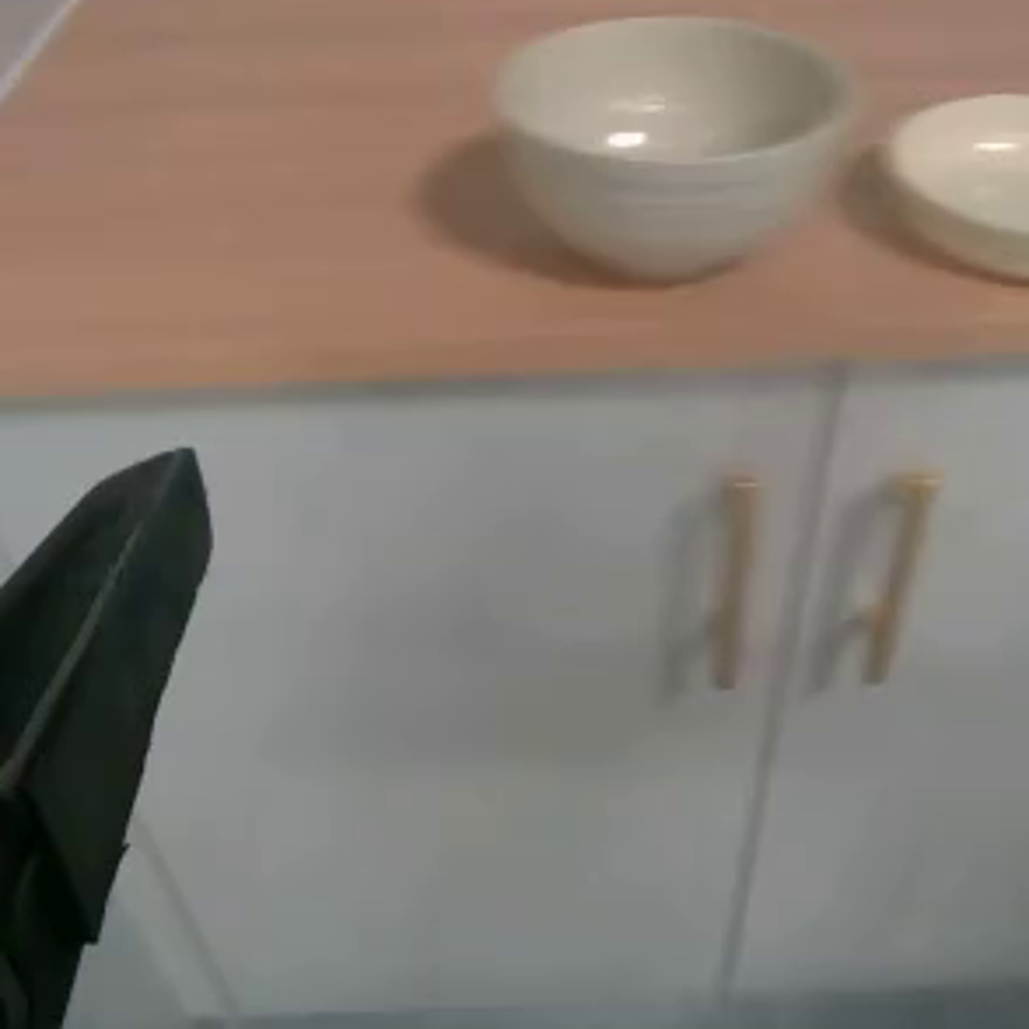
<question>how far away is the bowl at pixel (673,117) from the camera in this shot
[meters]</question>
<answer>0.487 m.</answer>
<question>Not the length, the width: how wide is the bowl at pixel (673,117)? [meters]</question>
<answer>0.116 m.</answer>
